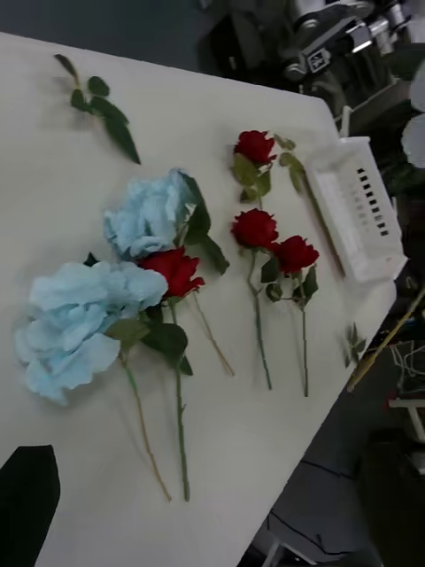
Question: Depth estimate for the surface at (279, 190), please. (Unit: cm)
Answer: 78 cm or so.

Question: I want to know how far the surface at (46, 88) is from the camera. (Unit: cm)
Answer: I'd say 42 cm.

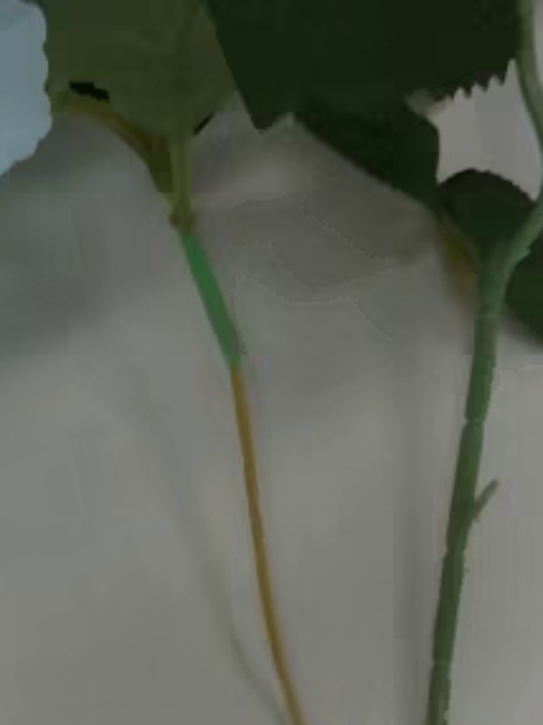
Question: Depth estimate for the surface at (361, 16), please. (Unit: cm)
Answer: 11 cm or so.

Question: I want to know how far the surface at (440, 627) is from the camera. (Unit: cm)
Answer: I'd say 27 cm.

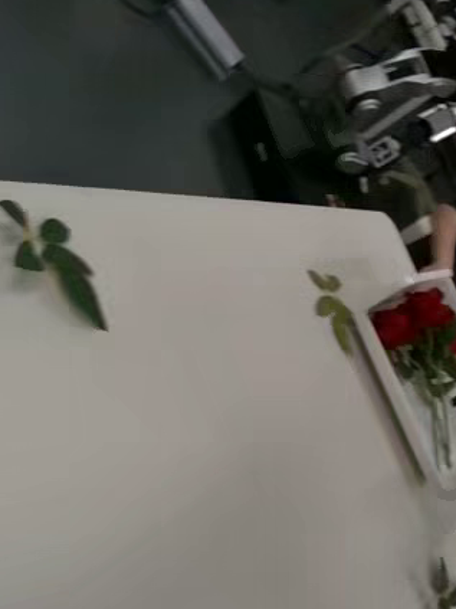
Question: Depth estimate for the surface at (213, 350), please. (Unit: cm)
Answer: 69 cm or so.

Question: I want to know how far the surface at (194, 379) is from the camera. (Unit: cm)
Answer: I'd say 65 cm.

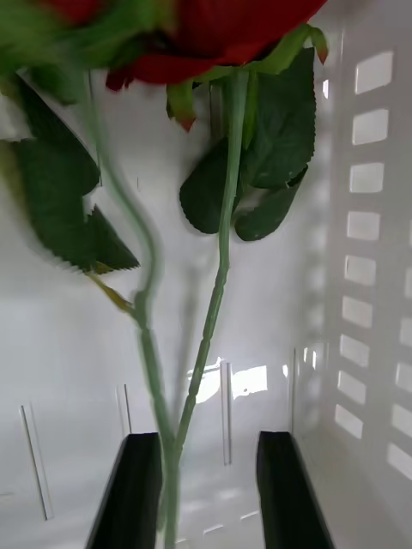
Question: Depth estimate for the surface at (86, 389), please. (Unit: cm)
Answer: 18 cm or so.

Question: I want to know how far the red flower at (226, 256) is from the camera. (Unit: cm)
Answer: I'd say 18 cm.

